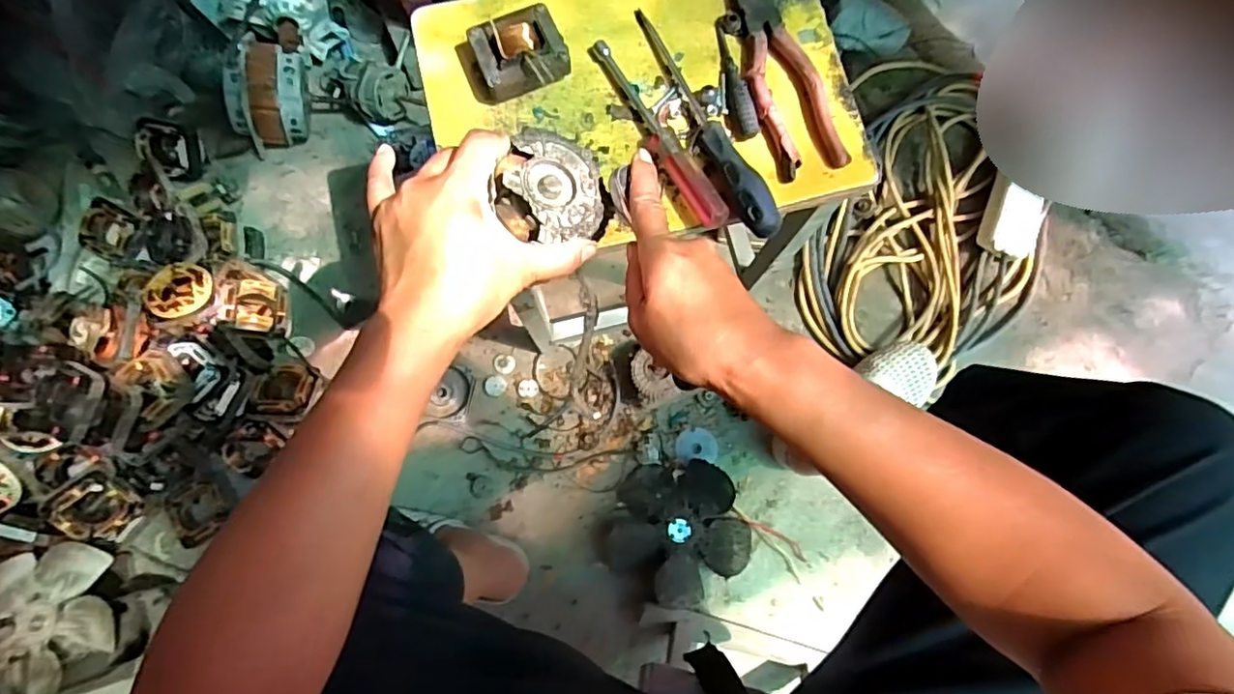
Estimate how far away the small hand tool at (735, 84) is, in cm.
47.9
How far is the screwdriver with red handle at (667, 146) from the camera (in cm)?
46.5
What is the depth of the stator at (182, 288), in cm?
80.9
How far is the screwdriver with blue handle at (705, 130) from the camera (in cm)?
46.3
